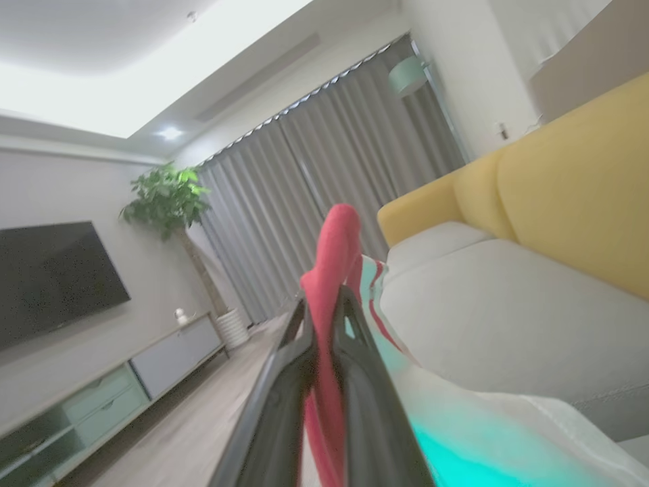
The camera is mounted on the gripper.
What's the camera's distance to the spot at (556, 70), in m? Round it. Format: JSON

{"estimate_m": 1.22}

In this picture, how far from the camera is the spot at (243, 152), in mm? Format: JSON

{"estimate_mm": 3906}

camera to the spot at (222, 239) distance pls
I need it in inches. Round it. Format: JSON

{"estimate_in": 161}

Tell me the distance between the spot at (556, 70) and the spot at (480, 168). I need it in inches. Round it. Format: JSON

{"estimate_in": 18}

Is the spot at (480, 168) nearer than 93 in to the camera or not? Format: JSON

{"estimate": true}

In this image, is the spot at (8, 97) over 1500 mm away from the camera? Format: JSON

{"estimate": true}

